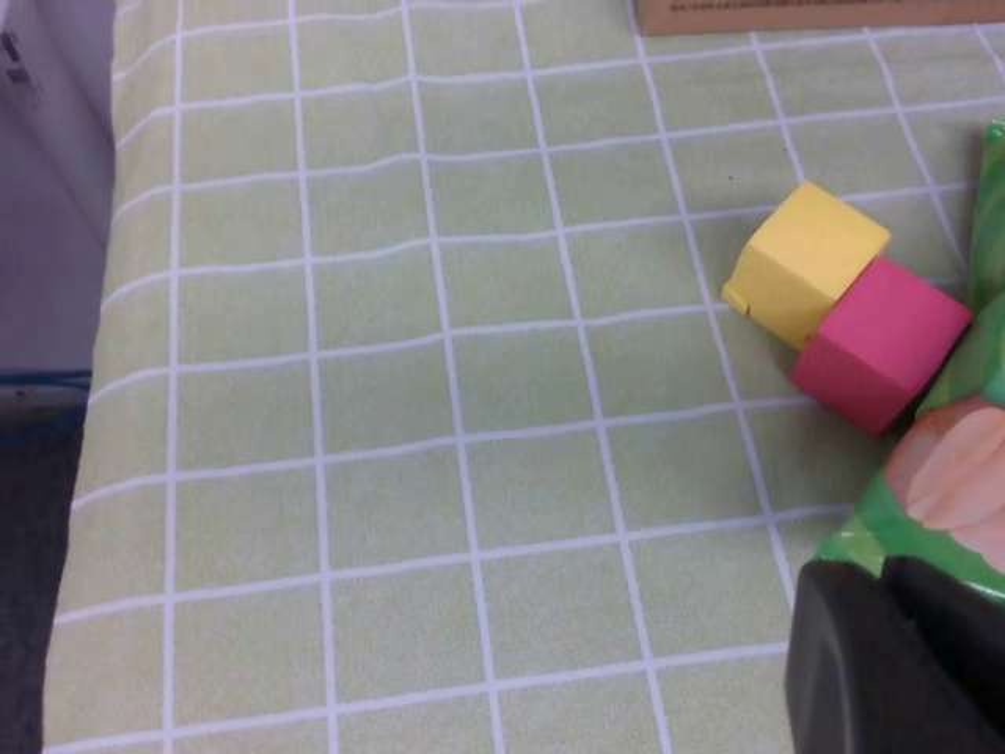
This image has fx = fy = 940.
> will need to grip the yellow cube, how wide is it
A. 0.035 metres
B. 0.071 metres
A.
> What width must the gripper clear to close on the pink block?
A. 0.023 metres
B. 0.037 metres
B.
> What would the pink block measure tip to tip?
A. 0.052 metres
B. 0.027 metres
A.
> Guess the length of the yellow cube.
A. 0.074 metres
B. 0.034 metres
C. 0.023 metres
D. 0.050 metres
D.
